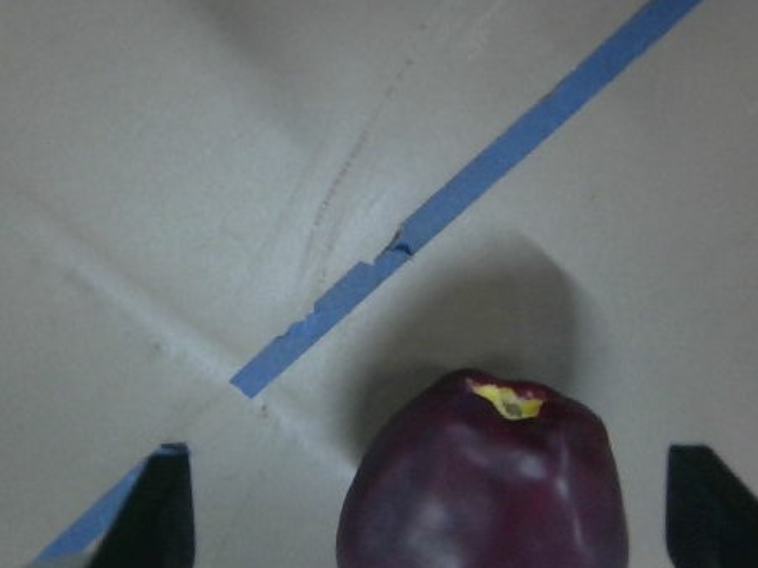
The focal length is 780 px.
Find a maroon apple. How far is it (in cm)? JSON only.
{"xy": [479, 489], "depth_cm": 19.6}
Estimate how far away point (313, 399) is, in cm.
24.7
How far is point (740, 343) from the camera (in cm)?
24.5
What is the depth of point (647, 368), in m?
0.25
